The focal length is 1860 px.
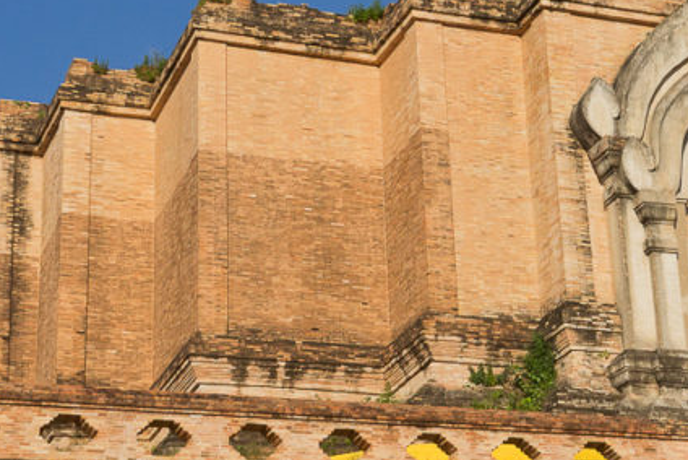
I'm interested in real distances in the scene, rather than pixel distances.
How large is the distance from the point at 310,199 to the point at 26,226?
13.9 feet

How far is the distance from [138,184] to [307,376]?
396cm

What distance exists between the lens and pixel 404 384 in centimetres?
1817

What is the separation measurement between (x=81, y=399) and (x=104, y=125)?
8.02 metres

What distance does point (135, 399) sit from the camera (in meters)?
13.9

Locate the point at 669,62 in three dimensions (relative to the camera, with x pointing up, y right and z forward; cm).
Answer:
(167, 326, 1842)

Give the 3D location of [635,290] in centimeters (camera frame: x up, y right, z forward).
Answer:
(-57, 274, 1740)

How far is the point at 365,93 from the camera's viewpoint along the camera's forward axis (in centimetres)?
2032

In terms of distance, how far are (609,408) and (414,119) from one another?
3948 millimetres

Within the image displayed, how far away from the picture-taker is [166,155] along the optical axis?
819 inches

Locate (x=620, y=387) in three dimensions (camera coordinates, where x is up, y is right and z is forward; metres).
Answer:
(-1.45, 2.54, 16.98)

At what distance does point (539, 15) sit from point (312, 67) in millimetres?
2673

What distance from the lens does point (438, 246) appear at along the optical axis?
1833 cm

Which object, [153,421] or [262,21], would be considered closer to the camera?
[153,421]

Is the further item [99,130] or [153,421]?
[99,130]

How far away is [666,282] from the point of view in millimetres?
17458

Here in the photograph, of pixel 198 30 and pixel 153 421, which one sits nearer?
pixel 153 421

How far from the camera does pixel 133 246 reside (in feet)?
68.5

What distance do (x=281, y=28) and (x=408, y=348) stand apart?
4139 mm

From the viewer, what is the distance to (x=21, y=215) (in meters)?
22.2

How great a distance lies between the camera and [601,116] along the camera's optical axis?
18.0 m
